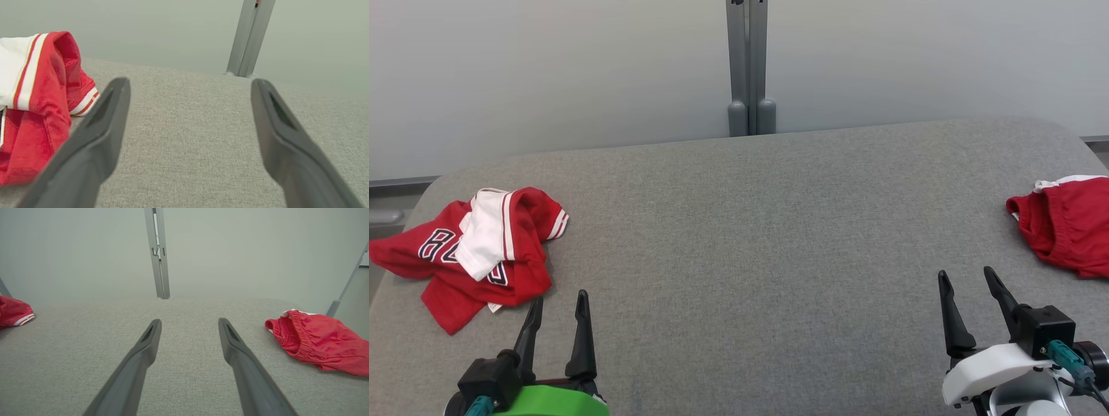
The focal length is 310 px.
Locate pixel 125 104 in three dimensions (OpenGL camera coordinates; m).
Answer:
(-0.019, 0.000, -0.097)

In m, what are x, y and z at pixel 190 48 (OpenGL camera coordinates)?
(0.016, 0.145, -0.786)

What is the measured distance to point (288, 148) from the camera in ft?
0.257

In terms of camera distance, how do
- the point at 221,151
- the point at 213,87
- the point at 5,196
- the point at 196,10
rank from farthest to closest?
the point at 196,10 > the point at 213,87 > the point at 221,151 > the point at 5,196

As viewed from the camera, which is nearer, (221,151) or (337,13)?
(221,151)

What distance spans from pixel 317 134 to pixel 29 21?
2.254 feet

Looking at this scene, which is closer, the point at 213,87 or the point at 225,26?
the point at 213,87

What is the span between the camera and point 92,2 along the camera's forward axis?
28.04 inches

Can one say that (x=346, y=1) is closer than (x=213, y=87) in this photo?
No

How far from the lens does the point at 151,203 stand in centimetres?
25.9

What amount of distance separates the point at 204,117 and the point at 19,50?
0.690 ft

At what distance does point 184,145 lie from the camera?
32.1 cm

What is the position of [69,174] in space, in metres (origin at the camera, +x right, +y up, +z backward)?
(-0.026, -0.016, -0.071)

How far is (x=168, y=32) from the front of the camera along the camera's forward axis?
761 millimetres

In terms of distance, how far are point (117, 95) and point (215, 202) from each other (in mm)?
200

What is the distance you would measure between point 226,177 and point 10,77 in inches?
8.17

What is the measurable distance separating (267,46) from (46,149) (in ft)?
2.191

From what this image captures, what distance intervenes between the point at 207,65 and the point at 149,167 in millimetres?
556

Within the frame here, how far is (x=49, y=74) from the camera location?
25.1 centimetres

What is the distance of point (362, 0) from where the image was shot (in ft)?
2.436

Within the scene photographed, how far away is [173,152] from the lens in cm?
31.0

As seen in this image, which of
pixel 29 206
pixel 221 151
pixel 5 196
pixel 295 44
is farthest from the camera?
pixel 295 44

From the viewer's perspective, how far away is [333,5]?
2.446ft
